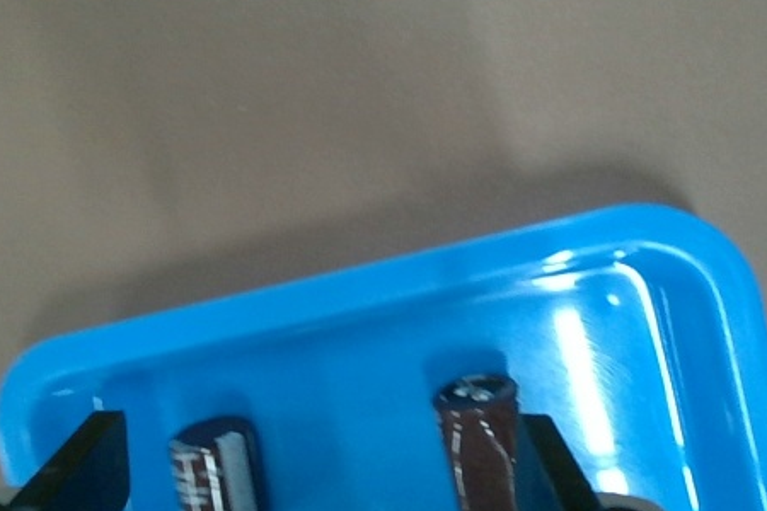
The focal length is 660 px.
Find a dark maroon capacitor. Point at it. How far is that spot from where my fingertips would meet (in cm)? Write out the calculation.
Where the fingertips would meet: pixel (321, 449), depth ≈ 16.4 cm
Dark maroon capacitor: pixel (215, 457), depth ≈ 22.8 cm
Ahead = object depth - fingertip depth = 22.8 - 16.4 = 6.4 cm
Right of the fingertips ≈ -4.1 cm
Down from the fingertips ≈ 2.7 cm
Distance = sqrt(ahead^2 + right^2 + down^2) = sqrt(6.4^2 + (-4.1)^2 + 2.7^2) = 8.1 cm
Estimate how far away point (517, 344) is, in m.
0.237
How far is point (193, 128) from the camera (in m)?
0.248
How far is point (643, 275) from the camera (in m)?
0.227
